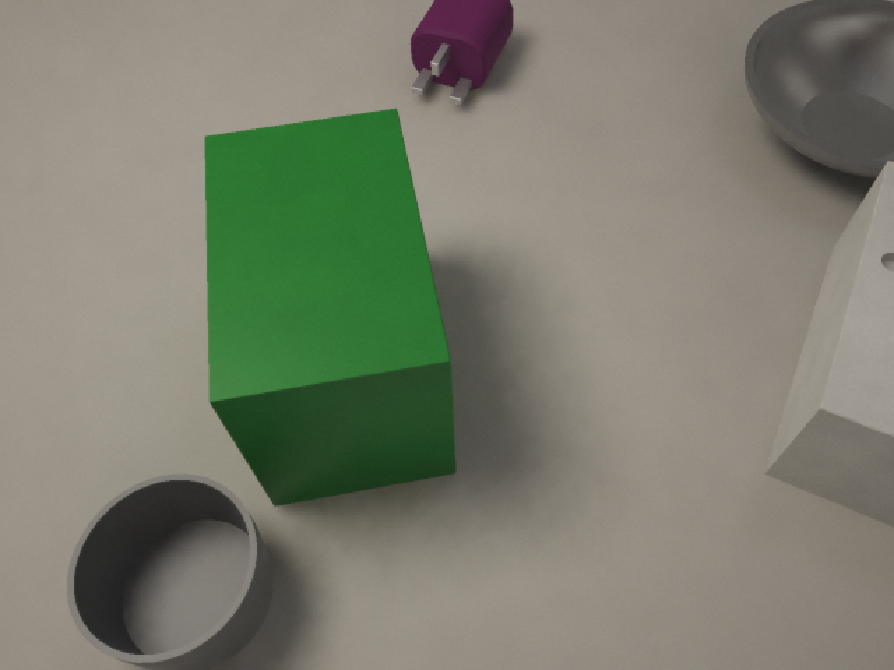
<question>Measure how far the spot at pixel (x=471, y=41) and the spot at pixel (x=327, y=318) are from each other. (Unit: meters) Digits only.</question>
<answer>0.219</answer>
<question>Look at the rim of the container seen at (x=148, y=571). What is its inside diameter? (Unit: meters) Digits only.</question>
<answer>0.057</answer>
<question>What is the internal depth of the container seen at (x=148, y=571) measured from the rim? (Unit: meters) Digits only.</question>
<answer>0.034</answer>
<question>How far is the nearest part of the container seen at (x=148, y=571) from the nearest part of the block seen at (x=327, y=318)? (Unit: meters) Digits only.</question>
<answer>0.010</answer>
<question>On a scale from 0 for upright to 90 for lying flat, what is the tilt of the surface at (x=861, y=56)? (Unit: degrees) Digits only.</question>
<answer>55</answer>
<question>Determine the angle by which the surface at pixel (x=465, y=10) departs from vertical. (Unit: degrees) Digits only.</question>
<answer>90</answer>
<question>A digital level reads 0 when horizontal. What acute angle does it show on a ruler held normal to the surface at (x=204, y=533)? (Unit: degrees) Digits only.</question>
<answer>90</answer>
